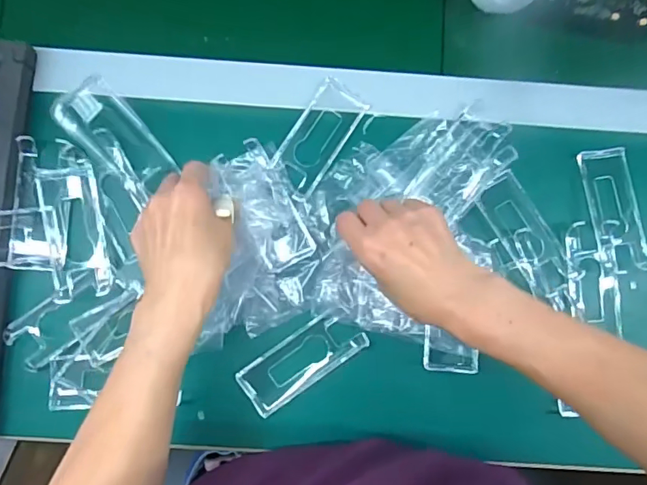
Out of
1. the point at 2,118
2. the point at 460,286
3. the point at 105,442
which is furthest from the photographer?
the point at 2,118

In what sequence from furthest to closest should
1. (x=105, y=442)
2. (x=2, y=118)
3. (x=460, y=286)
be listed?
(x=2, y=118)
(x=460, y=286)
(x=105, y=442)

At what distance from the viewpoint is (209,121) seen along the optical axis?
454 mm

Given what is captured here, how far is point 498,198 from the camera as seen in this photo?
1.380ft

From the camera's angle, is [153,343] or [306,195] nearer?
[153,343]

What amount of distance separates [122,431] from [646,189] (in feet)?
1.520

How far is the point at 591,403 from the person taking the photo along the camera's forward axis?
0.271 m

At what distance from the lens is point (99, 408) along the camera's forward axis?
0.287 metres

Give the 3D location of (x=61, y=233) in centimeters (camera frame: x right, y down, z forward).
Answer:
(-21.8, -0.8, 40.1)

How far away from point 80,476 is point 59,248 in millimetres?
205

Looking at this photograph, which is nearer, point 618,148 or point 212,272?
point 212,272

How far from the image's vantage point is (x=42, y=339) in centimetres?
40.2

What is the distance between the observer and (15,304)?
16.15 inches

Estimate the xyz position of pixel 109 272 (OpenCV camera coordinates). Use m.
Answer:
(-0.179, 0.025, 0.402)

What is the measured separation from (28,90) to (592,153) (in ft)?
1.617

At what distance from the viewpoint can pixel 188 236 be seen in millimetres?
324

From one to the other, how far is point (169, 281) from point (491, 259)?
0.262 metres

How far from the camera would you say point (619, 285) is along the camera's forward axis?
1.394 feet

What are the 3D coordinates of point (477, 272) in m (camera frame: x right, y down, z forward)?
(0.104, 0.020, 0.327)

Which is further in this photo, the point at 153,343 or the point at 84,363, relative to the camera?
the point at 84,363

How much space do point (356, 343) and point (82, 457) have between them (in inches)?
8.63

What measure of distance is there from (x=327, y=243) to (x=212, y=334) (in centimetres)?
12.2

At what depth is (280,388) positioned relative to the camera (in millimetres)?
411
